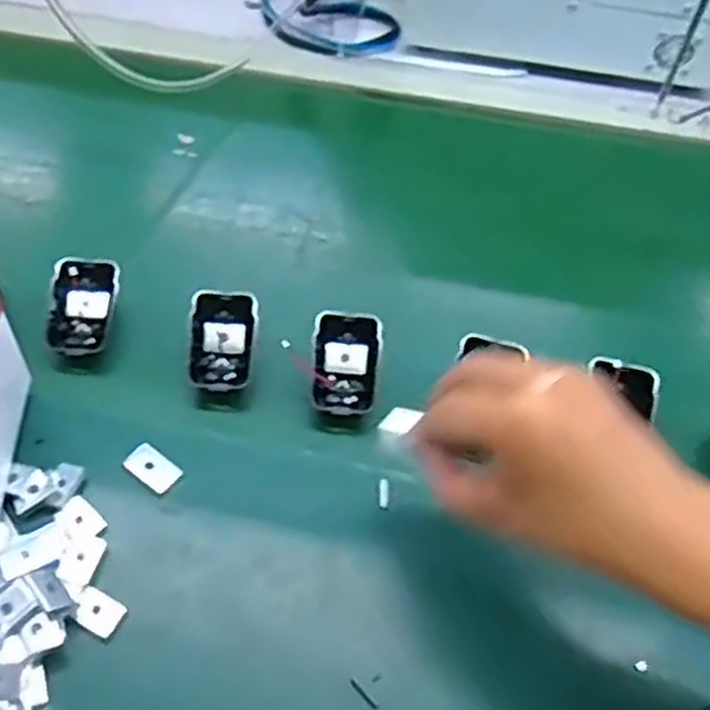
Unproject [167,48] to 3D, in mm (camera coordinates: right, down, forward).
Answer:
(-188, -307, 813)

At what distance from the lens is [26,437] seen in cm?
51.8

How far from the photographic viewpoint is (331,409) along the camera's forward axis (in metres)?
0.553

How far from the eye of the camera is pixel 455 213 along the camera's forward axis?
2.512ft

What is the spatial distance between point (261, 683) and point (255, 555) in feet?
0.237

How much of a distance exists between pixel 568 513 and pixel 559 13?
0.550 meters

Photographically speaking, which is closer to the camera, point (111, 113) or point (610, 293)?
point (610, 293)

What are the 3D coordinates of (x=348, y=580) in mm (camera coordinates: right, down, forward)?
(-4, 132, 484)

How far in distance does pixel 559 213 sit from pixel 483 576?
1.194ft

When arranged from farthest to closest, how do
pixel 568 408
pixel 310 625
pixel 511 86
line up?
pixel 511 86, pixel 310 625, pixel 568 408

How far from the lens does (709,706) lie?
1.506ft

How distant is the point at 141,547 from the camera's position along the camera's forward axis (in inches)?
18.95

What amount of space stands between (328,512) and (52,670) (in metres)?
0.179

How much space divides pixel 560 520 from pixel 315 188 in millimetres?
477

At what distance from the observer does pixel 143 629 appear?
456mm

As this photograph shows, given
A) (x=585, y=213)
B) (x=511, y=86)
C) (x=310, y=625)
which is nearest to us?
(x=310, y=625)

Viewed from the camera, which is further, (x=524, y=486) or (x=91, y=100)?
(x=91, y=100)

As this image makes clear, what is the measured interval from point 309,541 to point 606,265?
0.387m

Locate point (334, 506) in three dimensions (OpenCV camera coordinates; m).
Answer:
(-0.013, 0.093, 0.511)

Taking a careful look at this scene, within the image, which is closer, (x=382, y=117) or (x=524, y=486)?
(x=524, y=486)

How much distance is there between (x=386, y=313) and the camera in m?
0.672

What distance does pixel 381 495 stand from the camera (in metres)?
0.515

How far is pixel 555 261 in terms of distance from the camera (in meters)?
0.746
